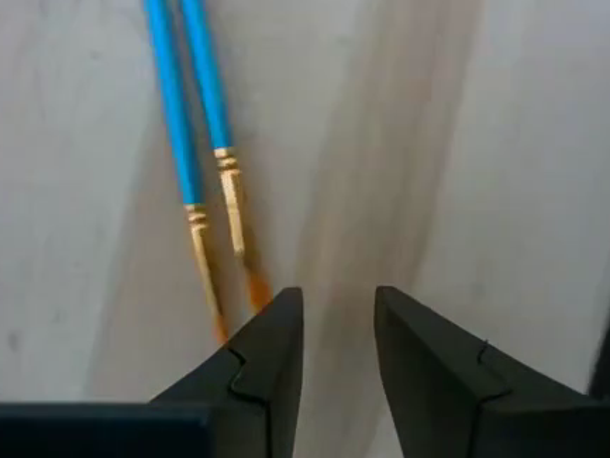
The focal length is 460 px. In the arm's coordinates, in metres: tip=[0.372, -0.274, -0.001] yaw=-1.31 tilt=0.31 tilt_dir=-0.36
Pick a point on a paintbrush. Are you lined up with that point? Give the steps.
Paintbrush: at (173, 100)
Spot straight below the gripper: (329, 292)
Offset right in the image ≈ -0.039 m
Offset up in the image ≈ 0.049 m
Image right, in the arm's axes = (cos(yaw), sin(yaw)) = (cos(-1.31), sin(-1.31)) = (0.258, -0.966)
Image up, in the arm's axes = (-sin(yaw), cos(yaw)) = (0.966, 0.258)
Move = offset right * image right + offset up * image up = -0.039 * (0.258, -0.966) + 0.049 * (0.966, 0.258) = (0.037, 0.050) m
Goal = tip + move = (0.372, -0.274) + (0.037, 0.050) = (0.409, -0.224) m
Length of the move = sqrt(0.037^2 + 0.050^2) = 0.062 m
Lined up (within 0.02 m)? 0.062 >= 0.02, so no
